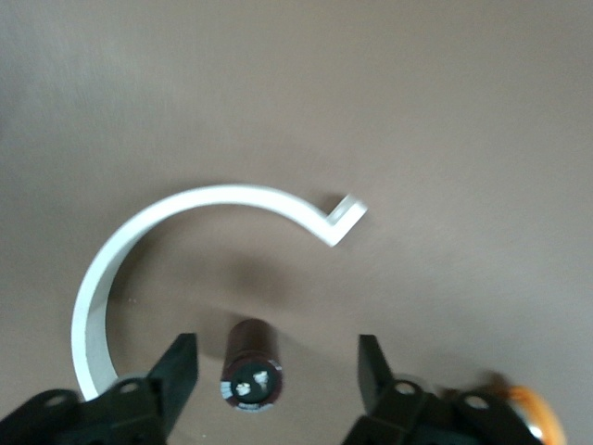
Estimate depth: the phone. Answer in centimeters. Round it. No phone in view, so I can't say.
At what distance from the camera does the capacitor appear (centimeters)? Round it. Roughly 16 cm.
